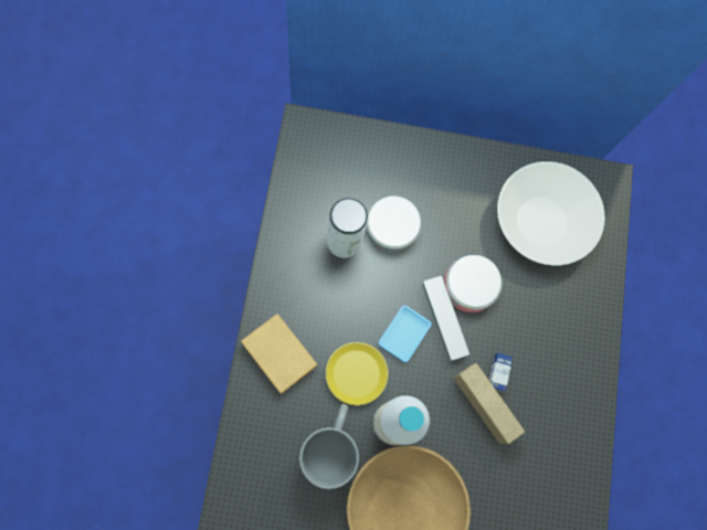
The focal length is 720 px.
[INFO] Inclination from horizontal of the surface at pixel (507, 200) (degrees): 49
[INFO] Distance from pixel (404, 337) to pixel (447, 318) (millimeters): 71
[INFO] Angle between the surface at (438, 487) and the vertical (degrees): 53
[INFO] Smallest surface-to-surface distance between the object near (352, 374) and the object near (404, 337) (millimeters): 11
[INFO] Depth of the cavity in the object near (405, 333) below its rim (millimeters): 9
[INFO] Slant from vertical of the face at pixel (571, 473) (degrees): 90
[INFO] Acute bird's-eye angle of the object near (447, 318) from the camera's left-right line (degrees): 72
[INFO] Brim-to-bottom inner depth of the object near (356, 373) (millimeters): 11
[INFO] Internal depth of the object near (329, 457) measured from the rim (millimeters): 80
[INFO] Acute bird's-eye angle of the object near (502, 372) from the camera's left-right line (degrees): 75
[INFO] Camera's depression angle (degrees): 75
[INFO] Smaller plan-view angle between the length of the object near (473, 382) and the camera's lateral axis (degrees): 56
